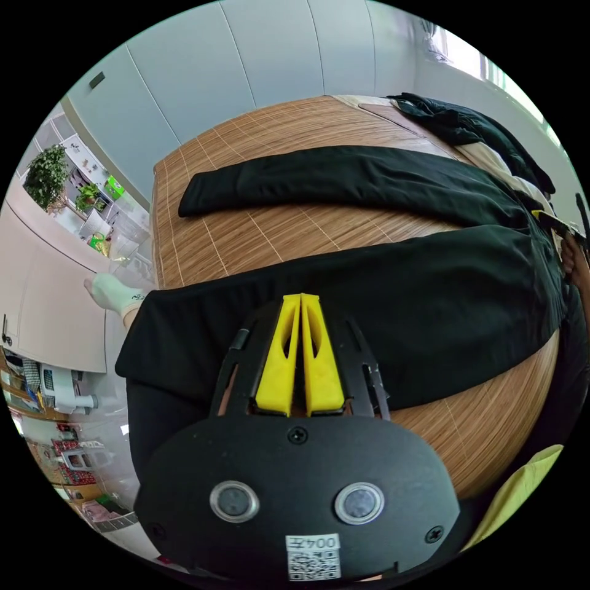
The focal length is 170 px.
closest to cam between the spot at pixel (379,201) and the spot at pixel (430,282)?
the spot at pixel (430,282)
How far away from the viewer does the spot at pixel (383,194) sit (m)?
roughly 0.252 m
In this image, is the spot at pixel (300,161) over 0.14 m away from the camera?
yes
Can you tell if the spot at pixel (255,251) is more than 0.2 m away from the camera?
yes
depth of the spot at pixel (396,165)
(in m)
roughly 0.273 m
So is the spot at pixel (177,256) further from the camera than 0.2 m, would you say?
yes
